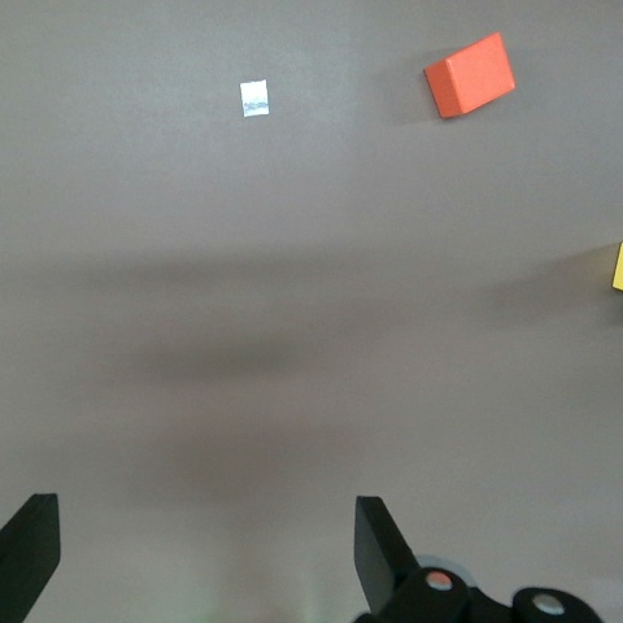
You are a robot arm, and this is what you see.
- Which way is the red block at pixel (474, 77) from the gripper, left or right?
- Should be right.
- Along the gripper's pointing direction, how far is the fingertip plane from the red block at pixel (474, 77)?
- The red block at pixel (474, 77): 28.7 cm.
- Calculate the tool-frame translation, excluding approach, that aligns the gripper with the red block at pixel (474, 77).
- You'd move 21.1 cm right and 24.4 cm up.
